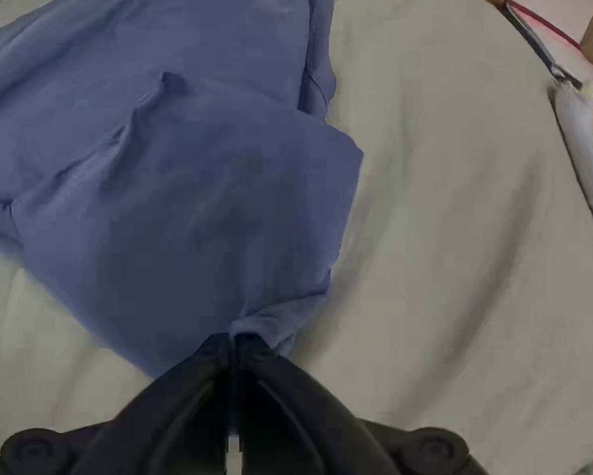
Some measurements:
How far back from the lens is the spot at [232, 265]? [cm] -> 13.6
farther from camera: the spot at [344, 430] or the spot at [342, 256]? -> spot at [342, 256]
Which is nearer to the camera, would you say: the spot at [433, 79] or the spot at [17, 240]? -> spot at [17, 240]
